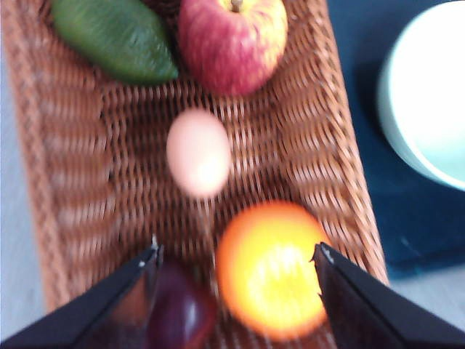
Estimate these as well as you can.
What's the grasp width for the egg @ (197, 143)? No need to be exact. Tell me briefly.
=> Around 4 centimeters, I'd say.
In the actual world, the orange @ (269, 285) is how far from the egg @ (197, 143)? No need to be exact. Tell me briefly.
=> 10 centimeters or so.
Which object has the greater depth, the green fruit or the basket? Tell me briefly.
=> The basket lies farther out.
